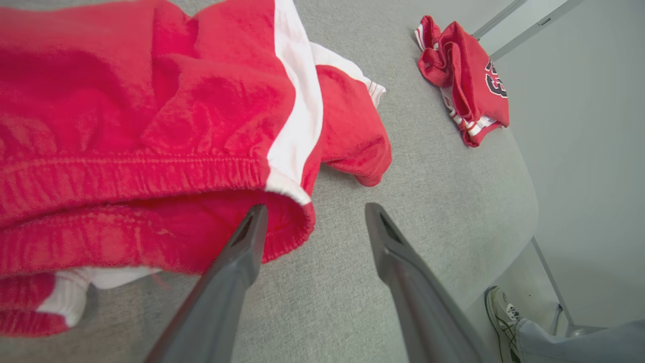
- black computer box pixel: not in this picture
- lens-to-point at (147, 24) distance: 9 cm
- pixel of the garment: (151, 126)
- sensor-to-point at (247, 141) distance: 10 cm
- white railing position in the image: not in view
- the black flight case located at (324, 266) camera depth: not in view
